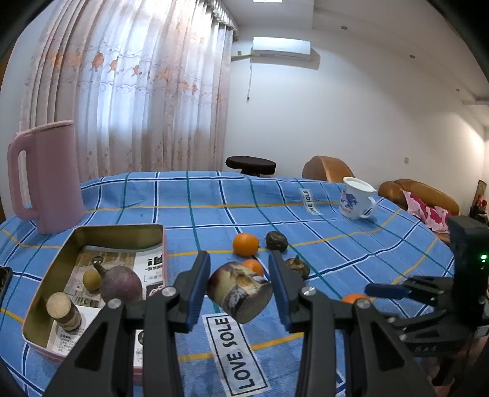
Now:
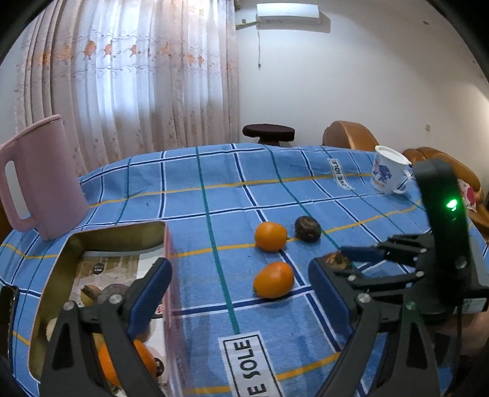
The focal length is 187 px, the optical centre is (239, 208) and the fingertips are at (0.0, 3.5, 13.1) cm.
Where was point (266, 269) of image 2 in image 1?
[241, 264]
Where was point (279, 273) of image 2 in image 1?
[251, 270]
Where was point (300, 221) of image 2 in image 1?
[270, 234]
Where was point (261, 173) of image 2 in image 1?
[241, 198]
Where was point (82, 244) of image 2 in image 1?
[85, 238]
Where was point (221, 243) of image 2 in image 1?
[205, 248]
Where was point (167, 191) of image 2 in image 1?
[159, 206]
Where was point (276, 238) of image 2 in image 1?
[249, 245]
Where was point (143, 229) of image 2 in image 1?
[143, 230]
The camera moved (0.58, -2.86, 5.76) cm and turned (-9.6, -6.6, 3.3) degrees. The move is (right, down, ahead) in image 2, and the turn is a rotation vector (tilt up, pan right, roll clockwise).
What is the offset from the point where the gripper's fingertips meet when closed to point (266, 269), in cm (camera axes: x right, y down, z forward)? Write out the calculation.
Same point in image 1: (241, 264)
Lens distortion: small
Corrected for the turn = (241, 264) rotated by (9.6, 6.6, -3.3) degrees = (265, 231)
Parallax in y = 231 - 269 = -38 px
Pixels from centre = 231 - 208 = 23 px
Depth = (focal length × move down - pixels from centre × move ahead) / parallax = (187 × (-2.86) - 23 × 5.76) / (-38) = (-534.82 - 132.48) / (-38) = -667.3 / (-38) = 17.6 cm
Right of the camera ≈ 2.6 cm
Down from the camera ≈ 6.0 cm
From the fingertips = (right, down, depth) - fingertips = (2.6, 6.0, 17.6) - (0.0, 3.5, 13.1) = (2.6, 2.5, 4.5) cm
Between the fingers? no
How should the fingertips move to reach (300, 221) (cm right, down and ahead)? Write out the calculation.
Same point in image 1: (270, 234)
Lens distortion: small
Corrected for the turn = (270, 234) rotated by (9.6, 6.6, -3.3) degrees = (293, 200)
Parallax in y = 200 - 221 = -21 px
Pixels from centre = 200 - 208 = -8 px
Depth = (focal length × move down - pixels from centre × move ahead) / parallax = (187 × (-2.86) - (-8) × 5.76) / (-21) = (-534.82 - (-46.08)) / (-21) = -488.74 / (-21) = 23.3 cm
Right of the camera ≈ 7.9 cm
Down from the camera ≈ 1.6 cm
From the fingertips = (right, down, depth) - fingertips = (7.9, 1.6, 23.3) - (0.0, 3.5, 13.1) = (7.9, -1.9, 10.2) cm
Between the fingers? no
